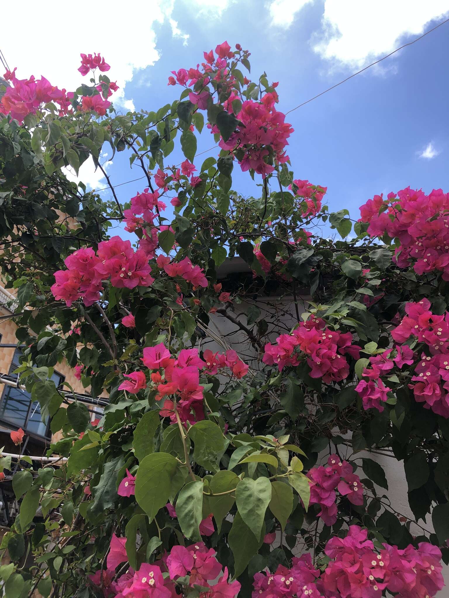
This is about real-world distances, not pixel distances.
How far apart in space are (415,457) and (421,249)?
1.91 feet

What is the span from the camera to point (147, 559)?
2.28 feet

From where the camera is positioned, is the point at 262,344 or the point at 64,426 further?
the point at 262,344

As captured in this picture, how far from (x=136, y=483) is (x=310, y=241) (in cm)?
133

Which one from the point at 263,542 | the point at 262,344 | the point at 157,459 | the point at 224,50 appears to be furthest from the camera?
the point at 262,344

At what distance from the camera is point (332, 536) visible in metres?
1.07

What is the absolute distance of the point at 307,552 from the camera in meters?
1.35

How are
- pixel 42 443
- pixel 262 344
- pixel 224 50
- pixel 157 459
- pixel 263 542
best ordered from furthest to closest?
pixel 42 443 > pixel 262 344 > pixel 224 50 > pixel 263 542 > pixel 157 459

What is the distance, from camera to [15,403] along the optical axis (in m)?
7.04

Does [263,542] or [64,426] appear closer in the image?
[263,542]

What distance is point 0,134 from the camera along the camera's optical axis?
144 cm

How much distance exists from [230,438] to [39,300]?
118 cm

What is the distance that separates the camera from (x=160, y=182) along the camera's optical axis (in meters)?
1.66

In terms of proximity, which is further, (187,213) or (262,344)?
(262,344)

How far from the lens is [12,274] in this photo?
2193mm

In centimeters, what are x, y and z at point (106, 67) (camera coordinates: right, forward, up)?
(-48, 162, 93)

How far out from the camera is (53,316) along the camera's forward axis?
70.3 inches

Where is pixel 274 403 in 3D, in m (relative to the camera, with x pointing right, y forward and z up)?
(0.17, 1.34, -0.35)

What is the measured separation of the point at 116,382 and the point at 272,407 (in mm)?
528

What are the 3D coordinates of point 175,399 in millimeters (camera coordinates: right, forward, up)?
(-89, 728, -182)

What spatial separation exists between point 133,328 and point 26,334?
575 mm

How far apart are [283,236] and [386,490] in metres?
1.05

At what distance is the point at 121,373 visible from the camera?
4.07ft
